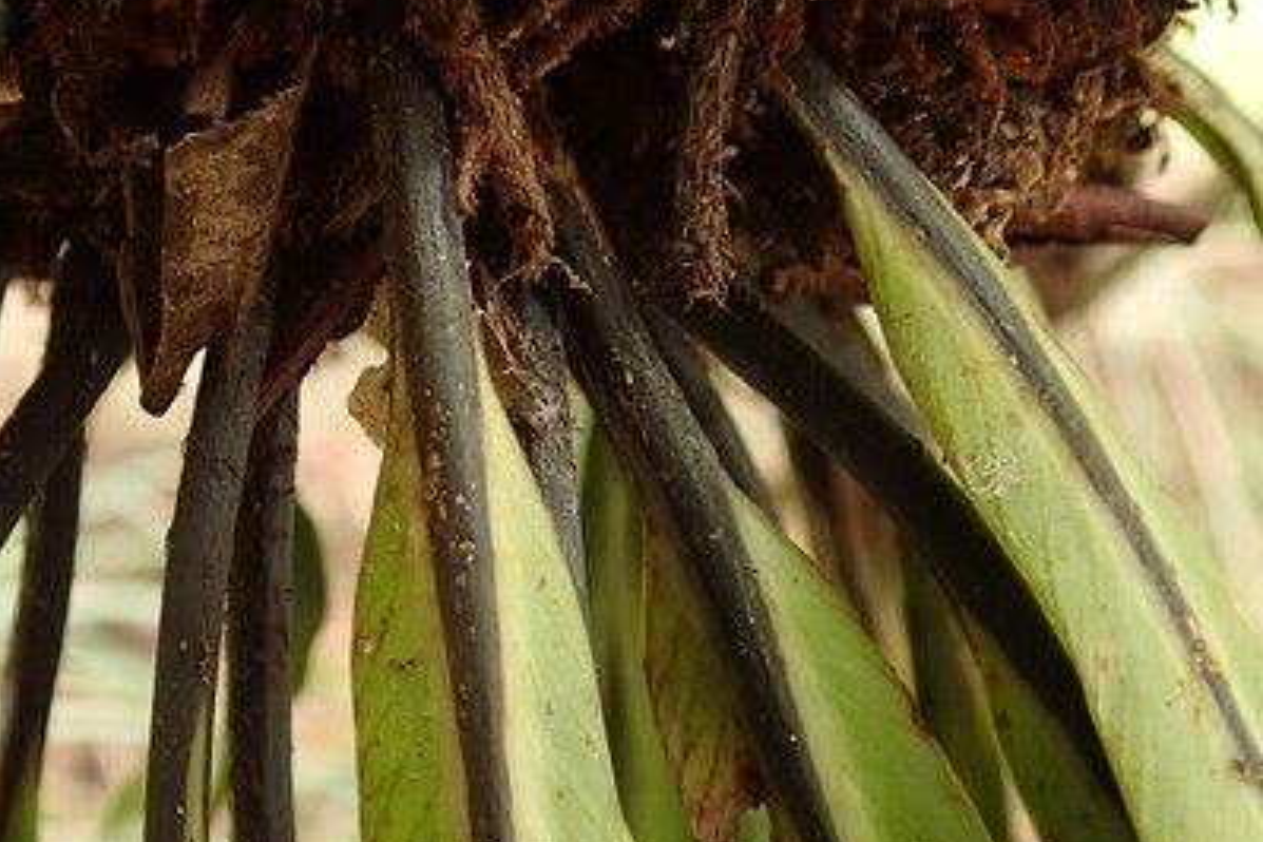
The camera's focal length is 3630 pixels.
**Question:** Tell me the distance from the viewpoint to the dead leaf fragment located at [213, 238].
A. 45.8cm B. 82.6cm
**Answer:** A

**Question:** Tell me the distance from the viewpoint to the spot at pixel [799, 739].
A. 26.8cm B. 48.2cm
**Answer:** B

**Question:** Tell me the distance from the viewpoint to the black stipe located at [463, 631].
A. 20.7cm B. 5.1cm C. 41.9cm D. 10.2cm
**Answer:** C

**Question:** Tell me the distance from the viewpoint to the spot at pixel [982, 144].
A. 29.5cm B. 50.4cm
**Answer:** B

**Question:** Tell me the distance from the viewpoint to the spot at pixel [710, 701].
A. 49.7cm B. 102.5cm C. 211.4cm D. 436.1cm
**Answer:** A

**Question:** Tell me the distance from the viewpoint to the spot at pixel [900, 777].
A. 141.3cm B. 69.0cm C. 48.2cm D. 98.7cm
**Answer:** C

